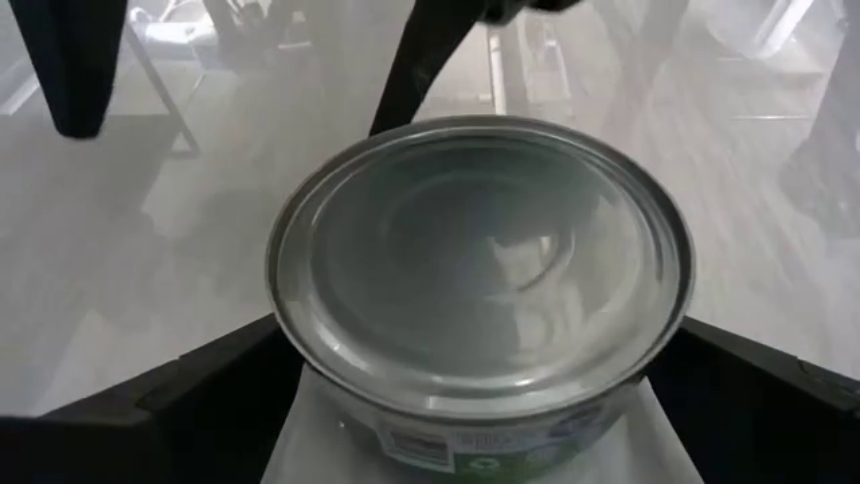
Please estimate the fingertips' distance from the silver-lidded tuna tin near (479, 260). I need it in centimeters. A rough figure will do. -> approx 3 cm
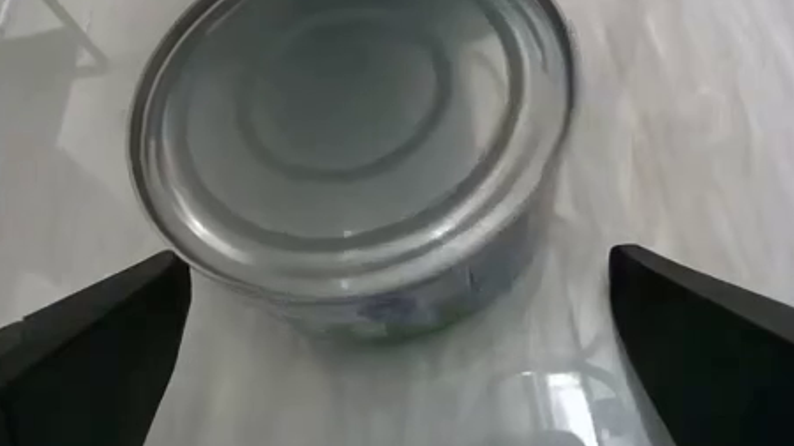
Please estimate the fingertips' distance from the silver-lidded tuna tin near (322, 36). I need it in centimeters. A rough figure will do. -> approx 5 cm
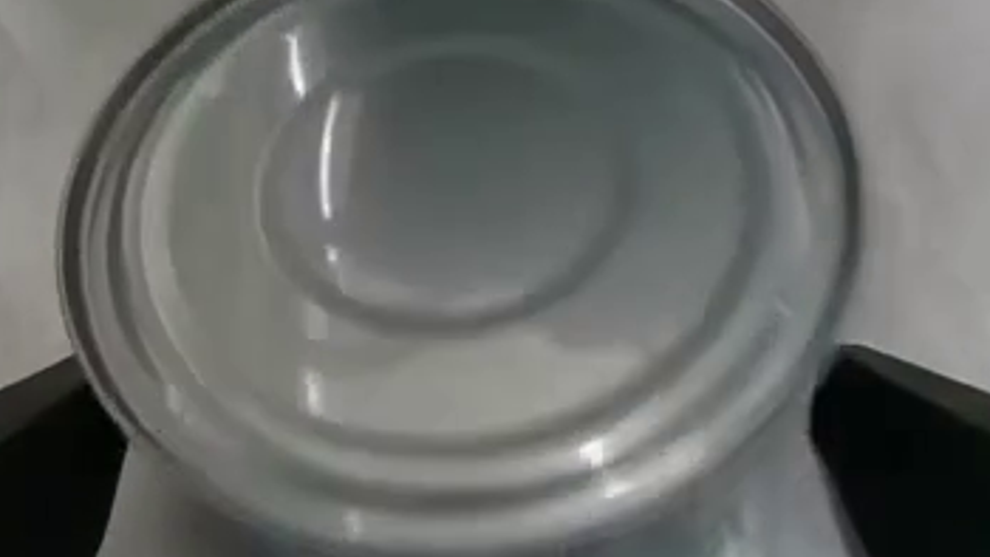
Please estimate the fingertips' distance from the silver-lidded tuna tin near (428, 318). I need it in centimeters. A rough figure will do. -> approx 3 cm
